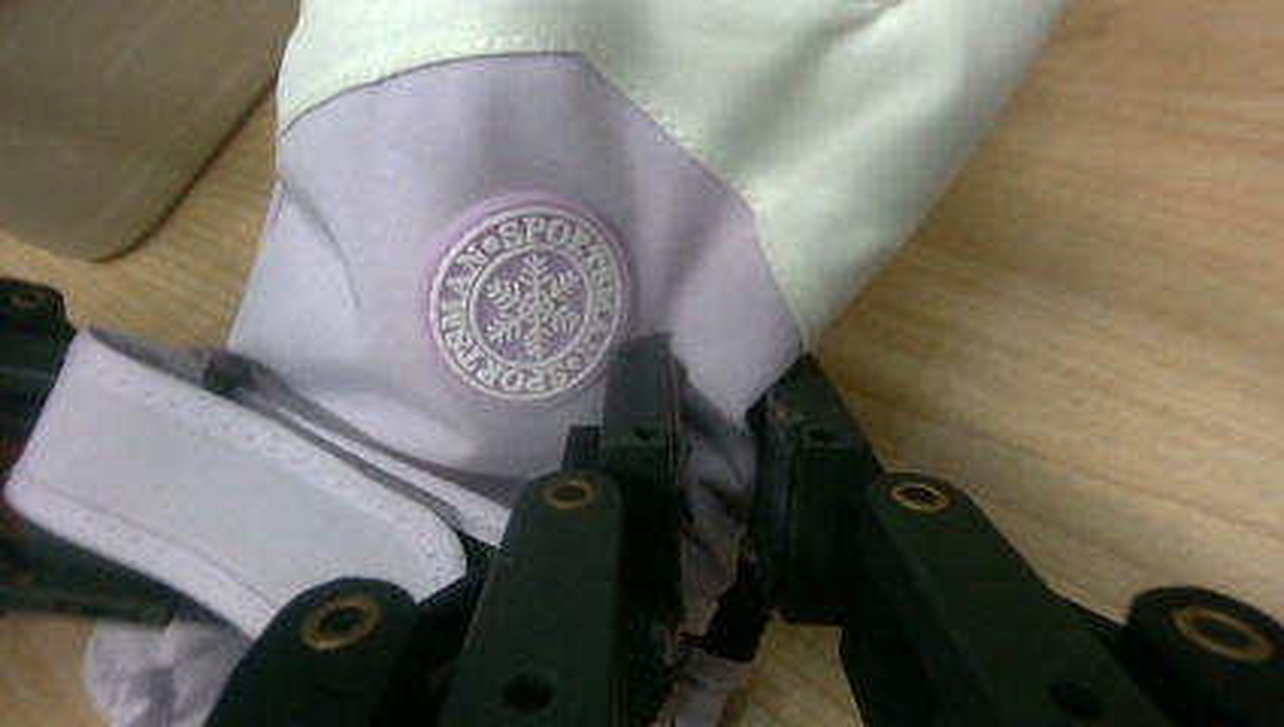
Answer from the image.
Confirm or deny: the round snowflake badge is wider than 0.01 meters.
Yes.
